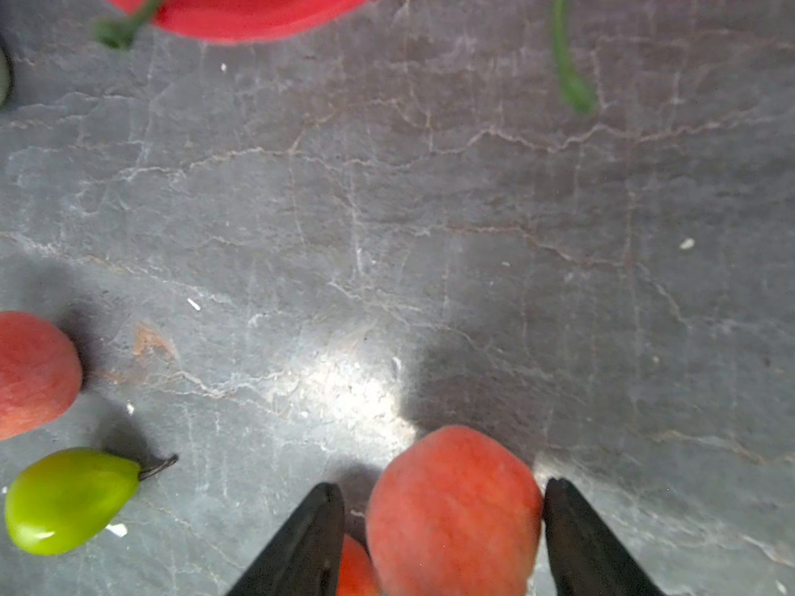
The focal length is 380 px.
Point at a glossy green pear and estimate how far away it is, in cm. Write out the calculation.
Pixel: (66, 495)
Edges: (59, 451), (109, 520)
Apparent size = √((109 − 59)² + (520 − 451)²) = 85 px
Actual size ≈ 2.9 cm
Distance from the camera = focal length × actual size ÷ apparent size = 380 × 2.9 ÷ 85 = 13.0 cm
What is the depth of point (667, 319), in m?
0.096
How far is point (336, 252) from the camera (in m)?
0.115
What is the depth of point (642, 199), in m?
0.094
